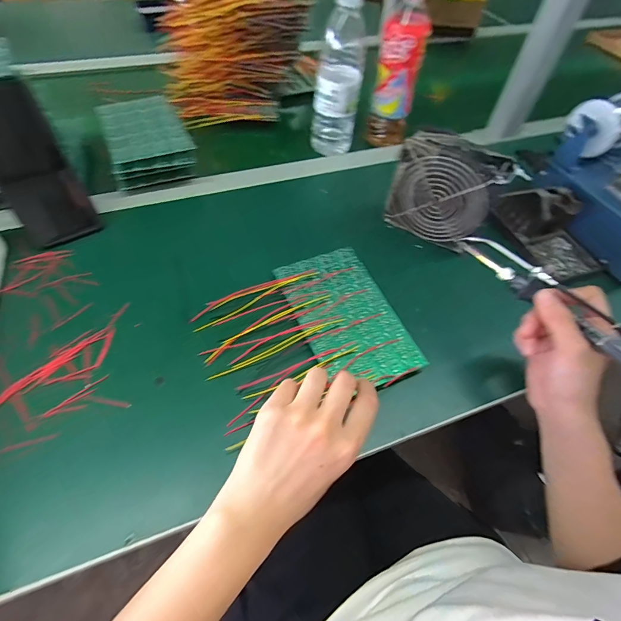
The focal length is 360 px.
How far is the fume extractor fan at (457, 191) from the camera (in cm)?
44.6
